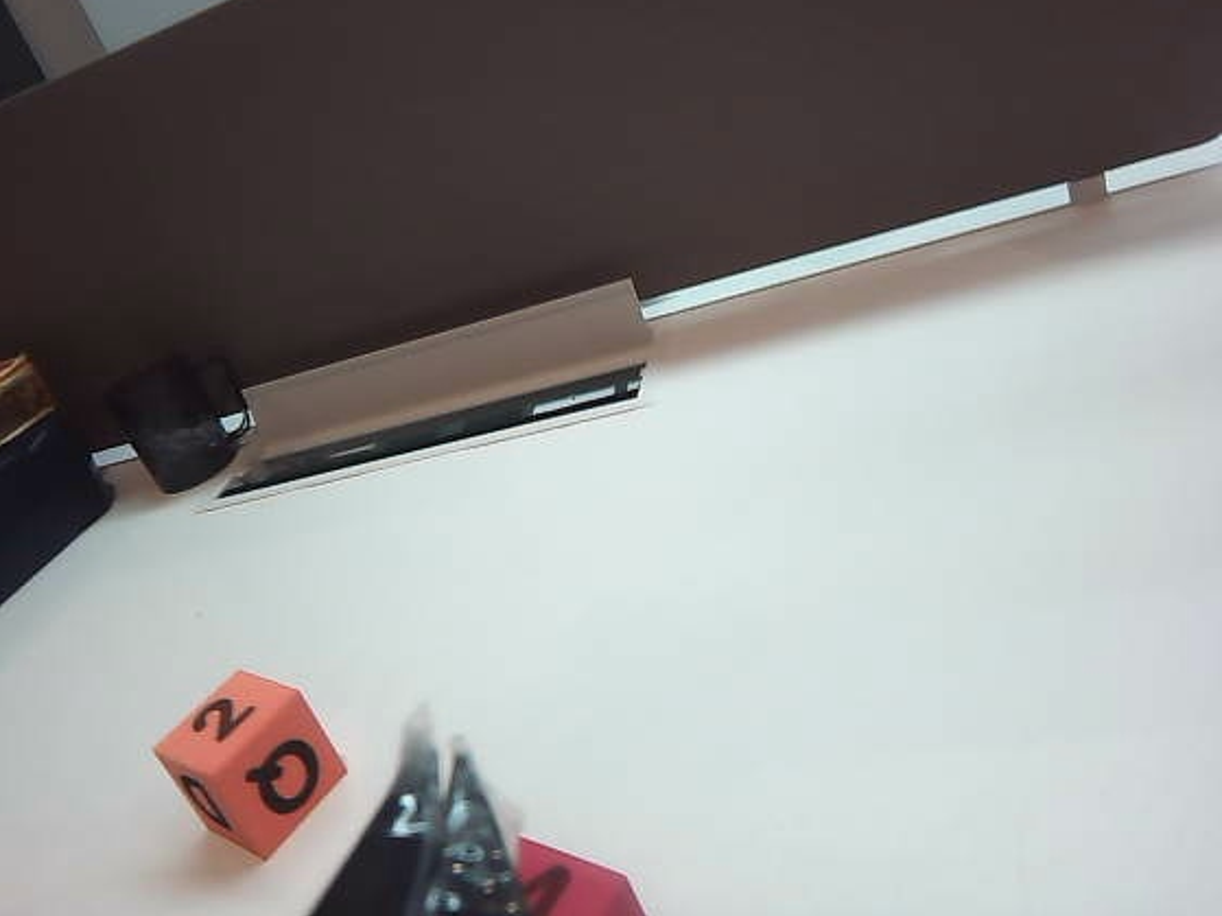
Prompt: How far into the scene is the orange block, counting from the camera?
(A) 0.613 m
(B) 0.427 m
Response: (B) 0.427 m

Prompt: For a two-finger grasp, how wide is the orange block?
(A) 0.115 m
(B) 0.070 m
Response: (B) 0.070 m

